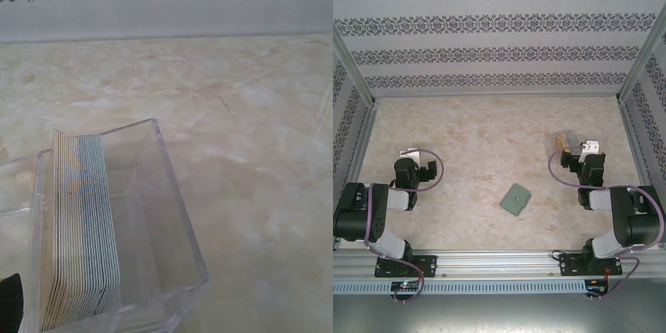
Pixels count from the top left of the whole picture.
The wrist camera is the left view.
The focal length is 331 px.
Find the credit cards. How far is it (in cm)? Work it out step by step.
Position in the image: (81, 217)
Endpoints: (55, 231), (114, 235)
Span in pixels = √((114 - 55)² + (235 - 231)²) = 59 px
Real span ≈ 2.3 cm
Distance from the camera = focal length × real span / span in pixels = 331 × 2.3 / 59 = 12.9 cm
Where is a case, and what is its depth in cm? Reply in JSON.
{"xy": [161, 217], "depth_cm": 21.8}
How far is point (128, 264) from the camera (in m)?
0.194
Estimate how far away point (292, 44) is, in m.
0.397
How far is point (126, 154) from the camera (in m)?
0.232
